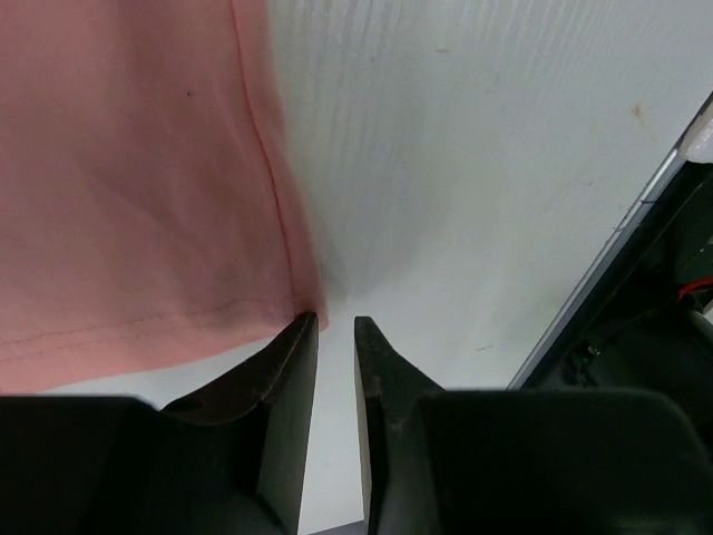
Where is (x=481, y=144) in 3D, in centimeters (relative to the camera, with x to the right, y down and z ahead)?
(3.8, -3.8, 12.7)

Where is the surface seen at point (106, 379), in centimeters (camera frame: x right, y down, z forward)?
(-8.7, 3.7, 15.3)

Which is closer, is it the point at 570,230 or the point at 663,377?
the point at 570,230

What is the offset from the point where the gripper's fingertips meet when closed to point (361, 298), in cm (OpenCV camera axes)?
(0.9, -0.8, 1.1)

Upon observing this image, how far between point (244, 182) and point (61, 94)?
0.140 feet

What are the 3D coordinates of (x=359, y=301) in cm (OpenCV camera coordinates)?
(0.3, 1.0, 16.2)

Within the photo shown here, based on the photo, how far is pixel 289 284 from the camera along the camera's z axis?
0.14 metres

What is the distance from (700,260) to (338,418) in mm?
200

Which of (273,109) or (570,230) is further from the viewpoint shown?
(570,230)

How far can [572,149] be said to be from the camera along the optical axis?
13.8 centimetres

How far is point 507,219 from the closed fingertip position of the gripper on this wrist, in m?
0.07

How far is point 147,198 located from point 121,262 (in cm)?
2.3

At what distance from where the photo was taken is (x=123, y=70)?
0.09m

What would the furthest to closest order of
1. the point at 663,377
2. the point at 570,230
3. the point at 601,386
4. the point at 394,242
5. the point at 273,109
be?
1. the point at 601,386
2. the point at 663,377
3. the point at 570,230
4. the point at 394,242
5. the point at 273,109

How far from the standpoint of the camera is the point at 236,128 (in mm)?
104

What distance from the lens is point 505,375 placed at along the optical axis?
24.1 centimetres

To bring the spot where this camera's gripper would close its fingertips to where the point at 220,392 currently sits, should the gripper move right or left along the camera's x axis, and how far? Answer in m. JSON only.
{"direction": "left", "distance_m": 0.019}

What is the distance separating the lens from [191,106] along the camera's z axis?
0.320ft

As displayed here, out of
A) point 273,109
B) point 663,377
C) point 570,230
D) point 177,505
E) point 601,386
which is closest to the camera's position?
point 177,505

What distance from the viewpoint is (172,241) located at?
121 millimetres

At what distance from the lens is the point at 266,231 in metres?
0.13

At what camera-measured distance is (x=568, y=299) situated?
0.674 ft

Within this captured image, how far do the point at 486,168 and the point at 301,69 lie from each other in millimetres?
65

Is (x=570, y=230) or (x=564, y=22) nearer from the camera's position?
(x=564, y=22)

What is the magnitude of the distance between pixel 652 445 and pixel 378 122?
9.7 cm

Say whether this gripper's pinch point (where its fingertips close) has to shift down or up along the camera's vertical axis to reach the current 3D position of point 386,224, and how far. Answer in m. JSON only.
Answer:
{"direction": "up", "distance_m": 0.033}

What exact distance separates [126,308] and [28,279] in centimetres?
2.6
